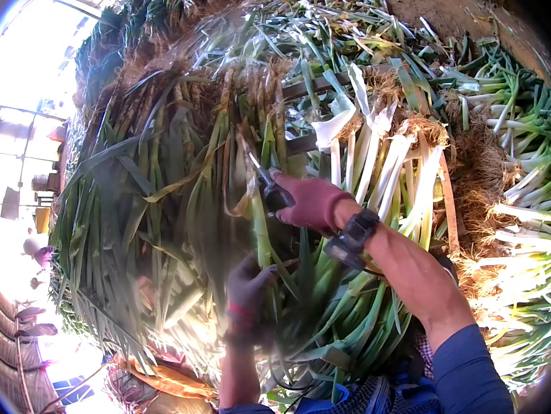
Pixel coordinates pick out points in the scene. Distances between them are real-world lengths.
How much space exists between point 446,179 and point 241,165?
490 mm

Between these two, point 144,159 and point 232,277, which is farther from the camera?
point 144,159

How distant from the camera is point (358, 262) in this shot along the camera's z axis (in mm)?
287

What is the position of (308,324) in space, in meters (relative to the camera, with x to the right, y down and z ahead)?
(0.070, 0.238, 0.378)

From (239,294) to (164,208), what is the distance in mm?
287

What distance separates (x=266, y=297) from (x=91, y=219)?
17.85 inches

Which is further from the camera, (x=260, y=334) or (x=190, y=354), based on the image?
(x=190, y=354)

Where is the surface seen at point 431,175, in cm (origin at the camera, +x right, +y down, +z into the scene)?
(34.2, -6.9, 36.4)

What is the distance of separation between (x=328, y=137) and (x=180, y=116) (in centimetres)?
37.8

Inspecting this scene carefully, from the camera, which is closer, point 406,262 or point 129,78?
point 406,262

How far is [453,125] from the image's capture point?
20.23 inches

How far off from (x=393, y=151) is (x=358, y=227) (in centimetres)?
24.8

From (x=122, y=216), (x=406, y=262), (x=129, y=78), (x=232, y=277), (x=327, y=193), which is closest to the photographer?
(x=406, y=262)

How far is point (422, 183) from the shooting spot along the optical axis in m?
0.375

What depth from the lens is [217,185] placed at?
45.6 centimetres

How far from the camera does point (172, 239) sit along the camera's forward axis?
0.454m

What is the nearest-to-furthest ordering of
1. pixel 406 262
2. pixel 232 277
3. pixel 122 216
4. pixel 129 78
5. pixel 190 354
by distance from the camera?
pixel 406 262 → pixel 232 277 → pixel 122 216 → pixel 190 354 → pixel 129 78

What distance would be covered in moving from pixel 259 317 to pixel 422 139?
510 millimetres

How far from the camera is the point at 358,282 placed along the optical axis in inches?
12.88

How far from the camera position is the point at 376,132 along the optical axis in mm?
404

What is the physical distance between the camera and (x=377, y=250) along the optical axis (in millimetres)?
250

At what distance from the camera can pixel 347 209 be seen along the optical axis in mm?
277

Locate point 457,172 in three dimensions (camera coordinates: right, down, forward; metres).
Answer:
(0.626, -0.118, 0.512)
